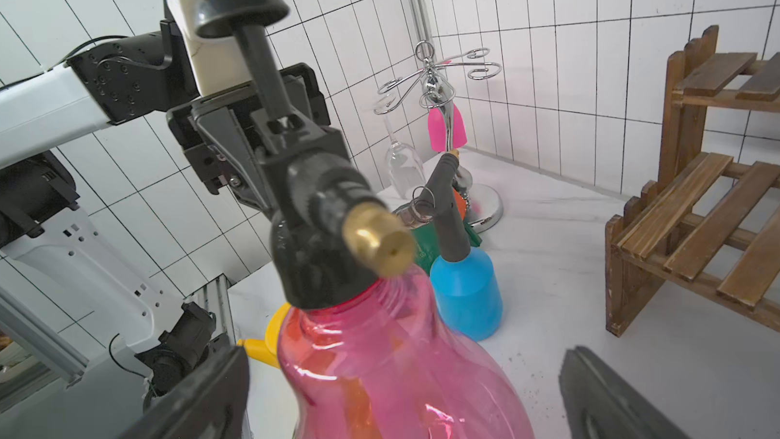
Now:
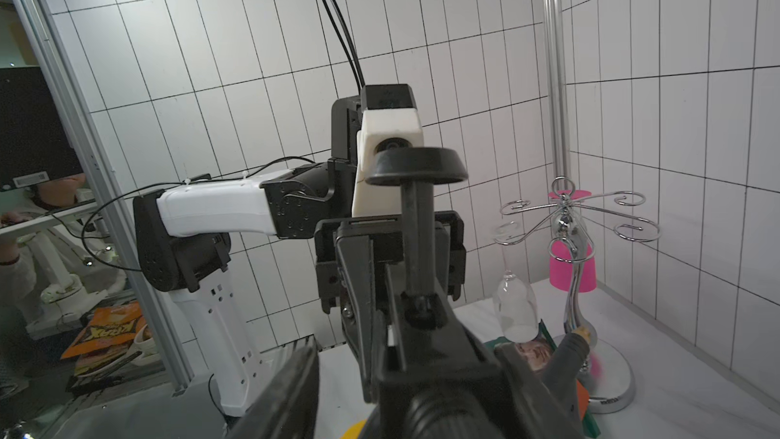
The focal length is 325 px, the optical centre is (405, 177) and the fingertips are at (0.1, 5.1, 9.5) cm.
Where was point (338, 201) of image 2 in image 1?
[177, 75]
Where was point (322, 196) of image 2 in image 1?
[156, 64]
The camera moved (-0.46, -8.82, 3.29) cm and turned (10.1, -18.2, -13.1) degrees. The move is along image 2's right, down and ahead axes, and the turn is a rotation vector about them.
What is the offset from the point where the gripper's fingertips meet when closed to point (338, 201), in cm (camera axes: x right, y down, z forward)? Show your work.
Match in image 1: (177, 75)
Lens distortion: small, but non-square pixels can throw off triangulation
Depth by eye ~ 31.8 cm
Right of the camera ~ -6.6 cm
Down from the camera ~ 2.2 cm
Offset = (right, down, depth) - fingertips = (-6.6, 2.2, 31.8) - (0.1, 5.1, 9.5) = (-6.7, -2.9, 22.3) cm
Between the fingers? no
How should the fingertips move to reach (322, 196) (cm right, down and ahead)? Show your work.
Match in image 1: (156, 64)
Lens distortion: small, but non-square pixels can throw off triangulation
Depth by eye ~ 33.2 cm
Right of the camera ~ -8.4 cm
Down from the camera ~ 1.7 cm
Offset = (right, down, depth) - fingertips = (-8.4, 1.7, 33.2) - (0.1, 5.1, 9.5) = (-8.5, -3.4, 23.7) cm
Between the fingers? no
